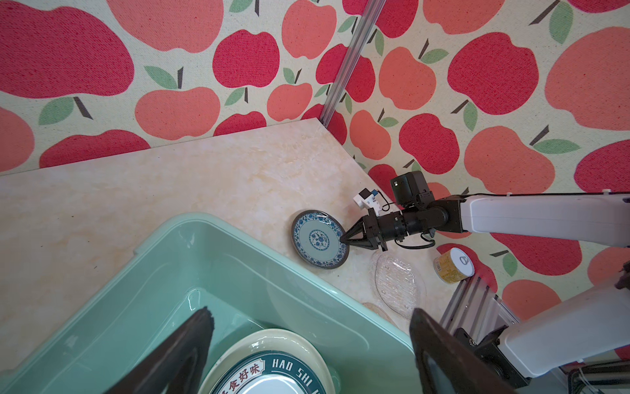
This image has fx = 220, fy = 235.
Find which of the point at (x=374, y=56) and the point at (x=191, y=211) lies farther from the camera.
the point at (x=374, y=56)

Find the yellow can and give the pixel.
(x=453, y=266)

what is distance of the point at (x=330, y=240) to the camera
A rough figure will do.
about 0.54 metres

